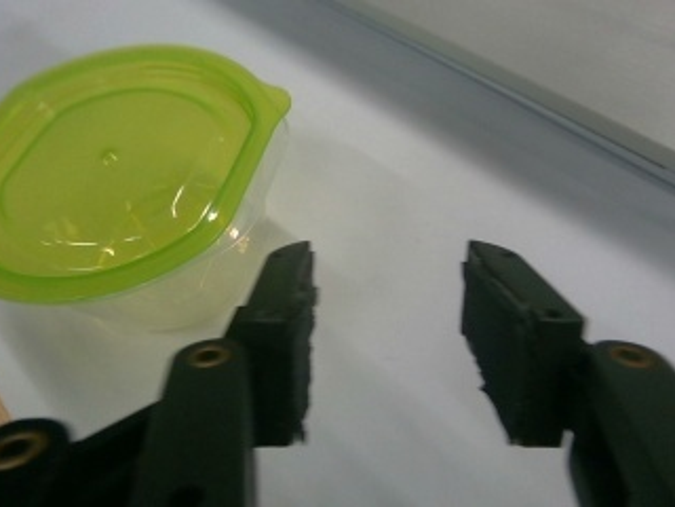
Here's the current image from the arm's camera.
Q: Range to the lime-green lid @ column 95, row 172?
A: 165 millimetres
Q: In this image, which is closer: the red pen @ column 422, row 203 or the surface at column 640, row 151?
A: Not in view
